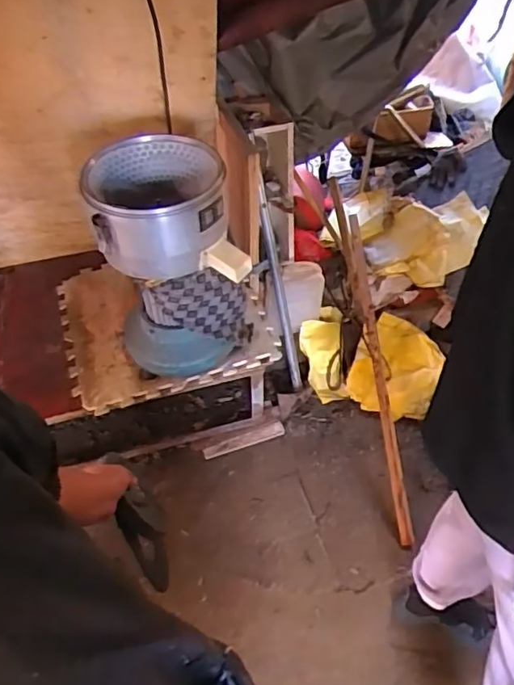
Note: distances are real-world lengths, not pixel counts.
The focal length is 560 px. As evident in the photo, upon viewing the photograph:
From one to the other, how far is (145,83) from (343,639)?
156.9 cm

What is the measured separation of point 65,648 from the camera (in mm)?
301

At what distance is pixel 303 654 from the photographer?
1413mm

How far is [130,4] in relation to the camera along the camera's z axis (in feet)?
4.634

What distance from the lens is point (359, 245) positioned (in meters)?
2.152

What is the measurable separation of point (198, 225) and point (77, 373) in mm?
652

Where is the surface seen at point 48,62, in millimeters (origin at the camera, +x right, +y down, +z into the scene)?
(-556, -746, 1467)

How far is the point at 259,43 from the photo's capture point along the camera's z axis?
170.3 cm

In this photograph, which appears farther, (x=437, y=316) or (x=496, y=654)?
(x=437, y=316)

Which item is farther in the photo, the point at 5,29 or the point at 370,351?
the point at 370,351

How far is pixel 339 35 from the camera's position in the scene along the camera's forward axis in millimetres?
1720

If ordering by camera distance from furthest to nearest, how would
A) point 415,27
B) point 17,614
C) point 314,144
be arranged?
point 314,144
point 415,27
point 17,614

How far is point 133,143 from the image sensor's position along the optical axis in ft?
4.353

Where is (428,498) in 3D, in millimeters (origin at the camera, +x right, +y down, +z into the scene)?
(545, 494, 1784)

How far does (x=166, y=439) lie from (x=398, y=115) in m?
1.555

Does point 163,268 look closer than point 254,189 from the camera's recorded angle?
Yes

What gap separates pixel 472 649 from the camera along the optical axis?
1.349 meters

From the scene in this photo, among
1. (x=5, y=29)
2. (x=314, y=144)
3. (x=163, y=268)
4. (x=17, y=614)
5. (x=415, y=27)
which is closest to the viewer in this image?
(x=17, y=614)

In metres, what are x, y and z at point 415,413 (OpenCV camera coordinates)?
(0.529, 0.236, 1.859)

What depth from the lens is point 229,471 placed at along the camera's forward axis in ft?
5.849

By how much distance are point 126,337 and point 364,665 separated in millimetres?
1063

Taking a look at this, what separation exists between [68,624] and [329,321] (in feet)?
6.051

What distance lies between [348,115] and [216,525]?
1461mm
